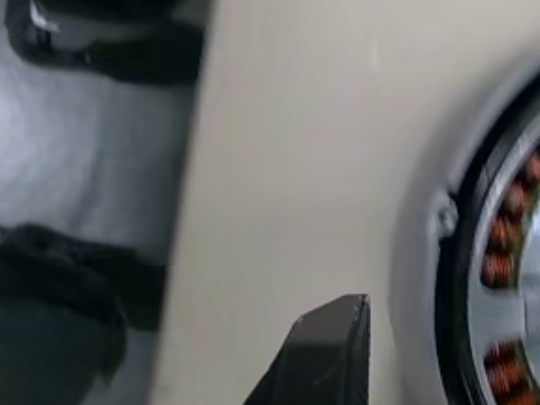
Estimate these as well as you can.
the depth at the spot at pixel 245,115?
13.9 cm

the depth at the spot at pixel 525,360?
12.2 cm

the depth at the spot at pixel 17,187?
80.6 cm

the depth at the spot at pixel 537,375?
12.1 cm

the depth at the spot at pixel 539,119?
12.4 cm

